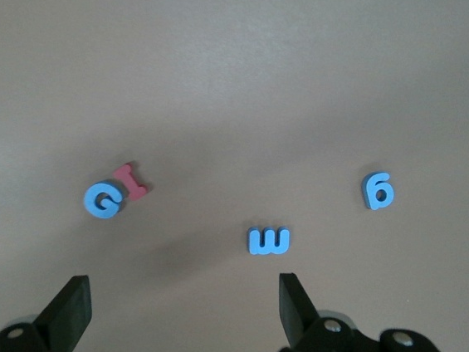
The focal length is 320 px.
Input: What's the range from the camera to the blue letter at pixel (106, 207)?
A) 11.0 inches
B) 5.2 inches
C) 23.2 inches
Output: A)
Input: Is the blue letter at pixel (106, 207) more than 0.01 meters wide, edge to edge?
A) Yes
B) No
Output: A)
